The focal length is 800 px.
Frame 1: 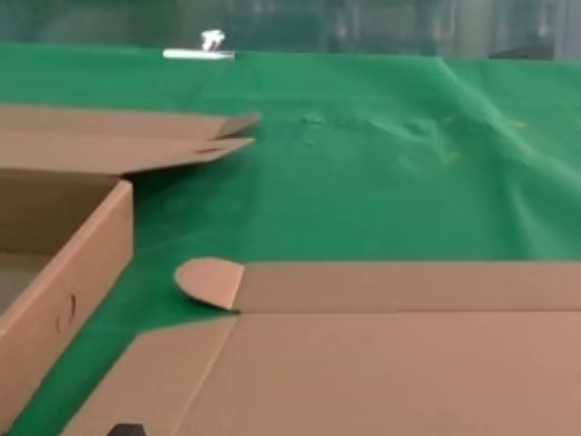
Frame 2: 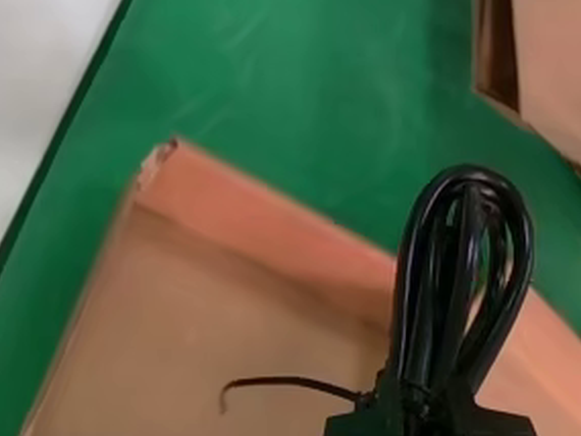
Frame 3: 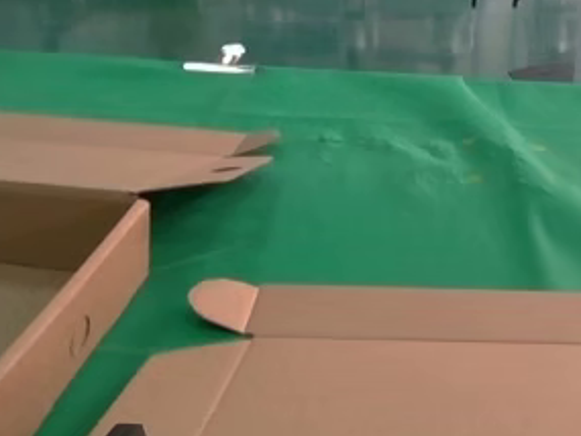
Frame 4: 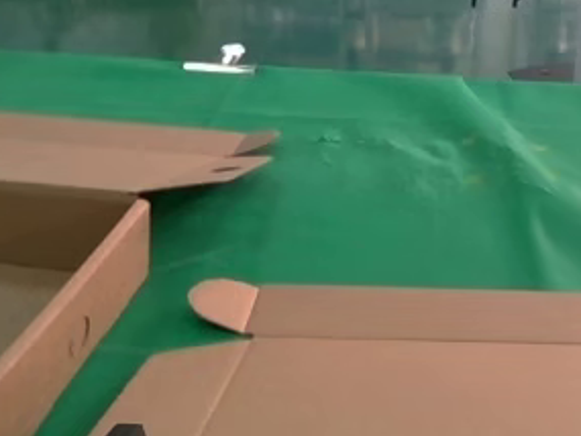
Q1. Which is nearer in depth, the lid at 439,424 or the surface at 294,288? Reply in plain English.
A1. The lid at 439,424, by the look of it.

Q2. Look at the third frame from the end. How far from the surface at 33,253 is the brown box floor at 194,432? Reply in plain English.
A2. About 11.2 cm, straight-line.

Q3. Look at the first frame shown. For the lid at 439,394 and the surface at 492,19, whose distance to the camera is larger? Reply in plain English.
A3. The surface at 492,19, by depth.

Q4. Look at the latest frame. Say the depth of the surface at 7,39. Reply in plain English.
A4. 334.9 cm or so.

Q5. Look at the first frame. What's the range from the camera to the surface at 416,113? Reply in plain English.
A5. It's about 75.8 cm away.

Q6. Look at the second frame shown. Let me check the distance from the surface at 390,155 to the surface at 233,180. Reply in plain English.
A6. About 19.3 cm, straight-line.

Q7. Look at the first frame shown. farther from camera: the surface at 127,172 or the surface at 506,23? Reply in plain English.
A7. the surface at 506,23

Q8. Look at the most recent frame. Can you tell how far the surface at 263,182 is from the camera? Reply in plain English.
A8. I'd say 67.5 cm.

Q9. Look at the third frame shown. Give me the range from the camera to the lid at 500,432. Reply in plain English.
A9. Maybe 37.9 cm.

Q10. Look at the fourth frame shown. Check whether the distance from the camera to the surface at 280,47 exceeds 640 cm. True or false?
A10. false

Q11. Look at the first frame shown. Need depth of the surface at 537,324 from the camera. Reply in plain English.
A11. 44.8 cm.

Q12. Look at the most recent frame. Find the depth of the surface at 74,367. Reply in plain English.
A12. Approximately 45.8 cm.

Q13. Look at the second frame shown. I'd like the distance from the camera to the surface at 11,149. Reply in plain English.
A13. Its depth is about 41.0 cm.

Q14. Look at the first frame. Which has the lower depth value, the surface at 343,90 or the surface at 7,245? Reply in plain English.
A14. The surface at 7,245 sits closer.

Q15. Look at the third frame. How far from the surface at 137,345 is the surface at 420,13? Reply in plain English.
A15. approx 351.7 cm

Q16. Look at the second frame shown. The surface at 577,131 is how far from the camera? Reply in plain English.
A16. Its depth is about 48.6 cm.

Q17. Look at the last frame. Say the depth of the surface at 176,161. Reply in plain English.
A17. The camera is 65.3 cm from the surface at 176,161.

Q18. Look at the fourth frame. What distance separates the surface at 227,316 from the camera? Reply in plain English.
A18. That's 50.1 cm.

